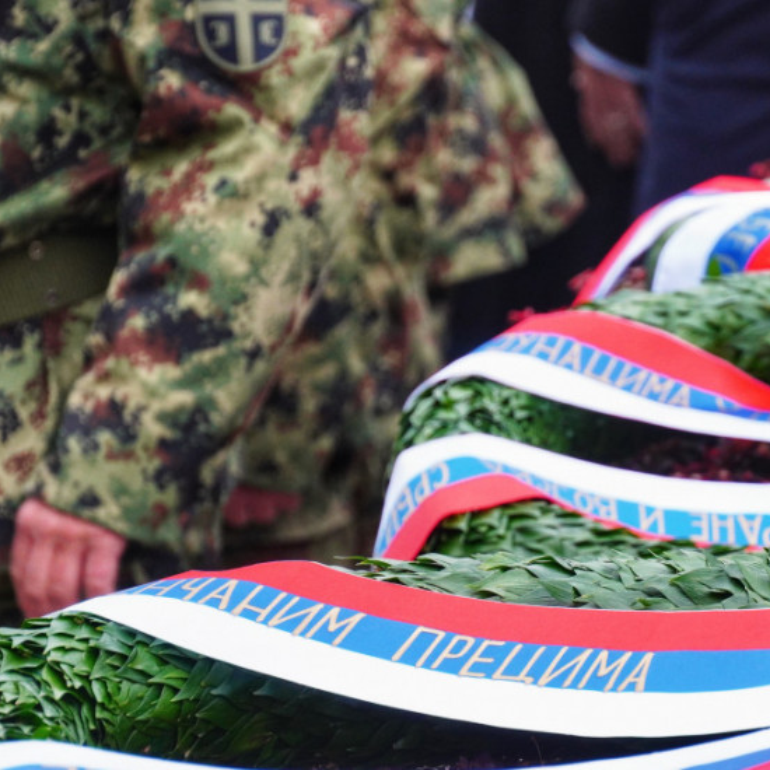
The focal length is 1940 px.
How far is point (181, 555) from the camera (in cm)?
143.2
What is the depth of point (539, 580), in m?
0.968
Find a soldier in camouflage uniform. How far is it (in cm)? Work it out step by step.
Pixel: (392, 318)
Endpoints: (254, 562), (522, 79)
Span in pixels = √((522 - 254)² + (562 - 79)²) = 552 px
Physical span ≈ 52.0 cm
Distance from the camera = focal length · physical span / span in pixels = 1940 · 52.0 / 552 = 182.8 cm
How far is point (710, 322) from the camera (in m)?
1.171
